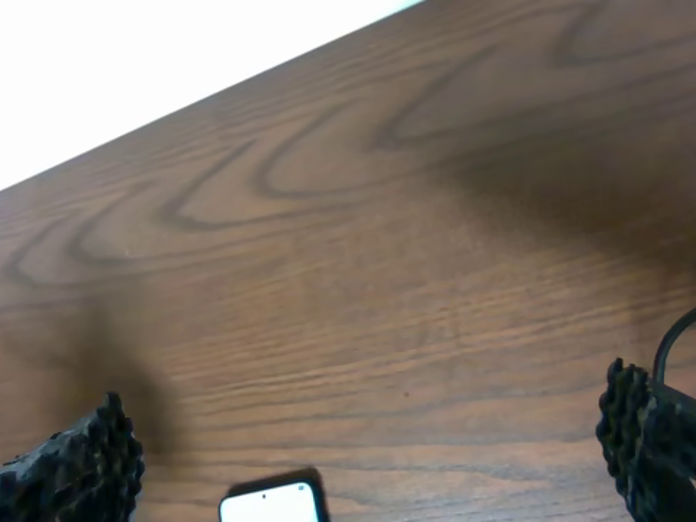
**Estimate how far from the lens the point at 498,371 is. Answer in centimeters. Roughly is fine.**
About 28 centimeters.

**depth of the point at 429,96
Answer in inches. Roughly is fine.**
About 14 inches.

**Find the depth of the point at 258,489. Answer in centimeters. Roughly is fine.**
About 32 centimeters.

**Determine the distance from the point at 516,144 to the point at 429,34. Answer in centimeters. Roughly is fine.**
About 12 centimeters.

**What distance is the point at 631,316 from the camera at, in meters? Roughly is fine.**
About 0.26 meters.

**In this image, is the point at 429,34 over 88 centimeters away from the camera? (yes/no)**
No.

